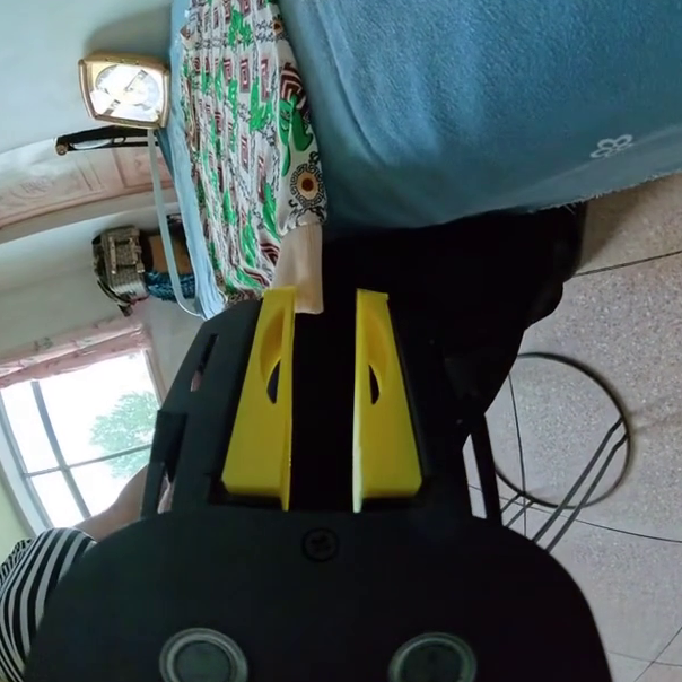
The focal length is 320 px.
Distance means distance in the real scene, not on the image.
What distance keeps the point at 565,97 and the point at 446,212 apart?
12.4cm

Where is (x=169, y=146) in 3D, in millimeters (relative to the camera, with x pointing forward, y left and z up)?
(1141, 790, 878)

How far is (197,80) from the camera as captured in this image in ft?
1.629

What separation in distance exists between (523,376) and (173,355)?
343.9 centimetres

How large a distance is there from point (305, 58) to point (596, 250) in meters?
0.649

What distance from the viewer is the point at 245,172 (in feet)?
1.120

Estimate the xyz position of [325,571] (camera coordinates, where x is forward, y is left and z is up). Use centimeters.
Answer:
(4.5, 0.2, -3.9)

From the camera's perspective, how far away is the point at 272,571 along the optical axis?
0.045m

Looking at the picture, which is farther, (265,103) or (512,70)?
(265,103)

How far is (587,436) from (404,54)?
87.0 centimetres

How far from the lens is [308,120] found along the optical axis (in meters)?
0.188

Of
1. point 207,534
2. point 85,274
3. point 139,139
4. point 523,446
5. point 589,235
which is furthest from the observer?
point 85,274

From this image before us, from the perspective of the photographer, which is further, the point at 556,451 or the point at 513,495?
the point at 513,495

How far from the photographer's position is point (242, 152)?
0.344 m

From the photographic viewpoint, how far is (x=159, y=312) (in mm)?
3161

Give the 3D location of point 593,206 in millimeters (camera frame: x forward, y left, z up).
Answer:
(480, -514, 250)

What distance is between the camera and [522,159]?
4.89 inches

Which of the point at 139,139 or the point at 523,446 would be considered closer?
the point at 523,446

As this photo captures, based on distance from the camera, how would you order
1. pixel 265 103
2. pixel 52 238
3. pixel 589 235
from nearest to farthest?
pixel 265 103 < pixel 589 235 < pixel 52 238

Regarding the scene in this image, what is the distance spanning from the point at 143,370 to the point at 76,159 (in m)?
2.524

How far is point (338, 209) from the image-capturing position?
0.231 meters

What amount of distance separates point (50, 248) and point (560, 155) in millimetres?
3429

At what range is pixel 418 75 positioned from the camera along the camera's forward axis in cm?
11.1
